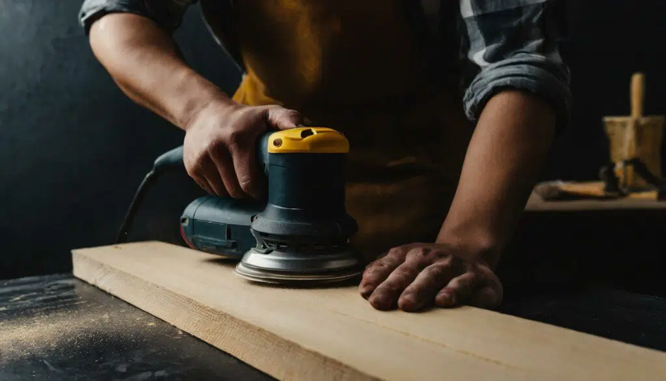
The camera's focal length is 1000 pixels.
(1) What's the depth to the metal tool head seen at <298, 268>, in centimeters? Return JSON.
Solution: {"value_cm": 101.7}
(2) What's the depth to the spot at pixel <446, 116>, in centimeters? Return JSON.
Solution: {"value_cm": 134.0}
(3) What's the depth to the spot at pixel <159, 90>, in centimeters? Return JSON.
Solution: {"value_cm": 116.1}
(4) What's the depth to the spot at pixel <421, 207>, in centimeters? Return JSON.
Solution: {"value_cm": 131.4}
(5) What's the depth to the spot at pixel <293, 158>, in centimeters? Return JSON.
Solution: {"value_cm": 99.3}
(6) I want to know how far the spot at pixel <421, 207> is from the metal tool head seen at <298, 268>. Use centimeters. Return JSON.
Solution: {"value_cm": 33.8}
